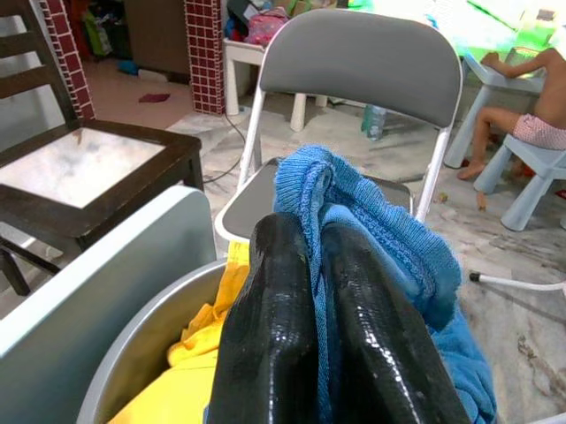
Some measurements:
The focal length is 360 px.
> depth of the point at (x=63, y=214)
Tell me briefly.
That's 27.4 inches.
> How far is the point at (x=504, y=230) beyond the point at (x=67, y=316) as seen from the camera? Tell me briefly.
The gap is 44.3 inches.
> Based on this photo, what's the distance between the point at (x=63, y=214) and the pale blue panel at (x=98, y=291)? Tell me briefly.
approx 18.1 inches
> Tell me the distance from the viewpoint to the pale blue panel at (x=98, y=291). Tell me briefly.
The camera is 12.8 inches from the pale blue panel at (x=98, y=291).
> How far from the camera would you say the point at (x=238, y=246) is? Tell me briefly.
The depth is 16.1 inches.
> Out of the point at (x=328, y=374) and the point at (x=27, y=172), which one is the farther away? Tell me briefly.
The point at (x=27, y=172), it's more distant.
> What is the depth value of the point at (x=65, y=98)? Tell me briefly.
Roughly 38.0 inches.
> Tell me the distance between the point at (x=27, y=172) and the point at (x=67, y=316). Tell me briefly.
roughly 26.0 inches
